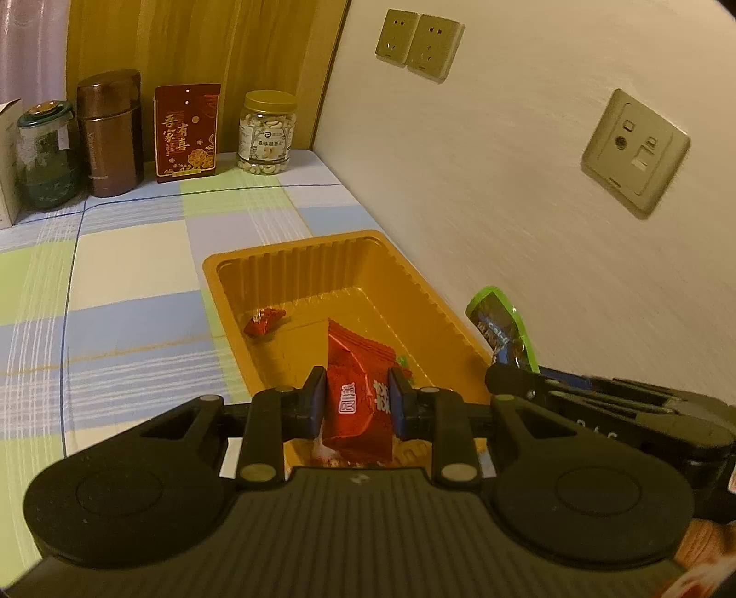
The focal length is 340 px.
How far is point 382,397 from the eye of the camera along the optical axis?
0.13 m

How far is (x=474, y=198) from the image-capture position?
0.38 meters

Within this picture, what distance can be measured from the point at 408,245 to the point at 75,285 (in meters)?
0.46

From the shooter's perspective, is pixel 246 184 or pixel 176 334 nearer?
pixel 176 334

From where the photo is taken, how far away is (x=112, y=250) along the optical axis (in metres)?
0.37

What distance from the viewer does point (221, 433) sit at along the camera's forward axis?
0.280 feet

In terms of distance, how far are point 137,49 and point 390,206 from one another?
513 mm

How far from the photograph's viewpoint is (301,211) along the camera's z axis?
1.708 feet

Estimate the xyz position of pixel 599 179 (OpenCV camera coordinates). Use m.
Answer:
(0.221, -0.103, 0.246)

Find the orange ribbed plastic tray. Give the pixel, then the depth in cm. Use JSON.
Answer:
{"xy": [295, 251], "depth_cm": 35.5}

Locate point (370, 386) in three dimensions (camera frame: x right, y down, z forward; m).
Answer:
(0.005, 0.037, 0.131)

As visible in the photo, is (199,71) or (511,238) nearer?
(511,238)

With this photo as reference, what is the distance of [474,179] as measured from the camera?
1.237 feet

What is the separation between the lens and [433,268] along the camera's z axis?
0.47m

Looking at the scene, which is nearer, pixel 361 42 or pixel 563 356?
pixel 563 356

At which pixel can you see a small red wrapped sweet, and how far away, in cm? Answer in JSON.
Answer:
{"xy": [263, 321], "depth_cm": 33.1}

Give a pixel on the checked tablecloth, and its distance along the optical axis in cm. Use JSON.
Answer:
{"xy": [129, 258], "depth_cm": 36.7}

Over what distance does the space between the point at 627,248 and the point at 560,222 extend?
0.08 m

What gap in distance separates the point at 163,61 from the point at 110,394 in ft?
1.70

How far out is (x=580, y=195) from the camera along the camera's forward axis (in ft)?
0.88
